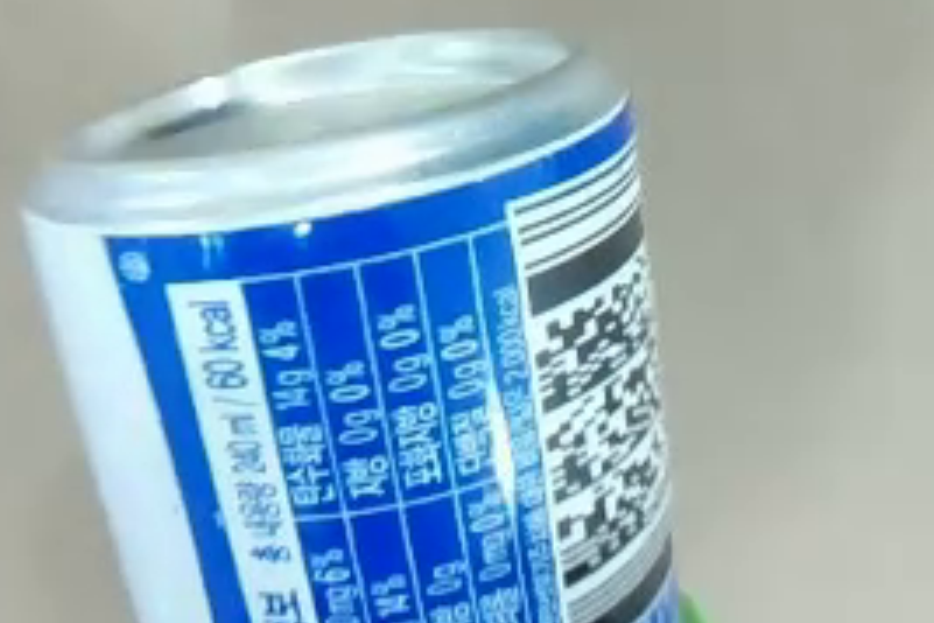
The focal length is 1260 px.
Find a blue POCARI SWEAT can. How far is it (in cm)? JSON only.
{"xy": [348, 271], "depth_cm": 8.3}
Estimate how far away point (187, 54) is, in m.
0.21
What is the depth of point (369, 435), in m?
0.09
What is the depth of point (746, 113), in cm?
21.4
